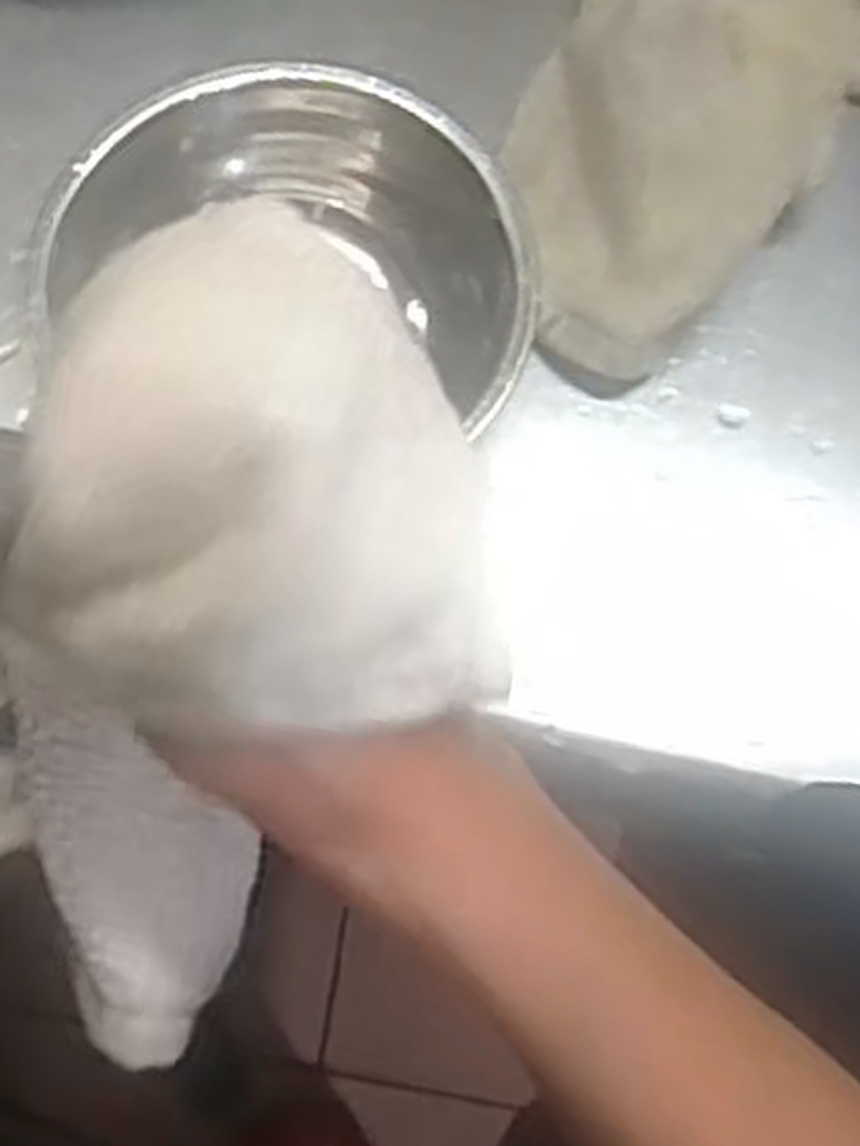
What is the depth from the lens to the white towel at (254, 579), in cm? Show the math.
Edge pixels: (84, 281), (178, 1058)
Actual size across the view ≈ 16.0 cm
Apparent size = √((178 − 84)² + (1058 − 281)²) = 783 px
Focal length ≈ 1470 px
Distance = focal length × actual size ÷ apparent size = 1470 × 16.0 ÷ 783 = 30.0 cm
